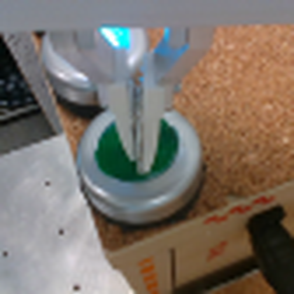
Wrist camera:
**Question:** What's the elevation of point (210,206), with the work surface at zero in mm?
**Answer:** 0

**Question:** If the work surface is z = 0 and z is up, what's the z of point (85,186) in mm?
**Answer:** 32

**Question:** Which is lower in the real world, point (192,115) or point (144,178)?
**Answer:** point (192,115)

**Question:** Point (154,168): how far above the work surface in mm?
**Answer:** 39

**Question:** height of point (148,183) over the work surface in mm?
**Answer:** 36

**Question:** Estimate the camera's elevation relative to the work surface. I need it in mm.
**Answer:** 204

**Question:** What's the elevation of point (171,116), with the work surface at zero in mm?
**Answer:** 35

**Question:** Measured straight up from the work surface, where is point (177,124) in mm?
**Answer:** 35

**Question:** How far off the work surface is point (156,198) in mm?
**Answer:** 31

